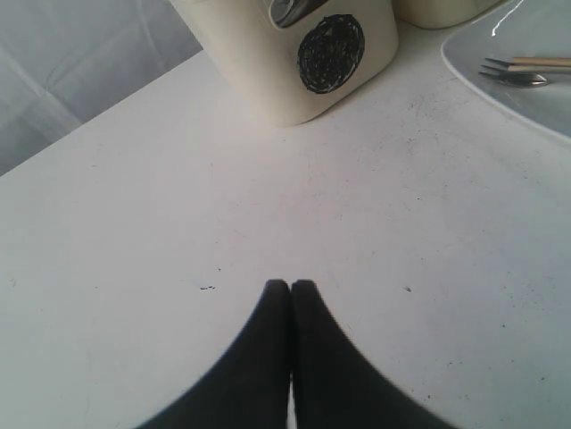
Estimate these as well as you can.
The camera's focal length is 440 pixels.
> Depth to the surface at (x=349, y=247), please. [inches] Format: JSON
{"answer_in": 12.9}
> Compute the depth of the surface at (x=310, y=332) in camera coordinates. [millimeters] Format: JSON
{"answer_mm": 88}
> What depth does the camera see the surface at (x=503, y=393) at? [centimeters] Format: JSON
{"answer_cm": 21.6}
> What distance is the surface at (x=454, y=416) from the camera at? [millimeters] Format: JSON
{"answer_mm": 218}
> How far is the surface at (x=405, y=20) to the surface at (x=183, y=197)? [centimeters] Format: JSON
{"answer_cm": 31.7}
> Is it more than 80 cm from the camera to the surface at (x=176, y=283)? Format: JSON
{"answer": false}
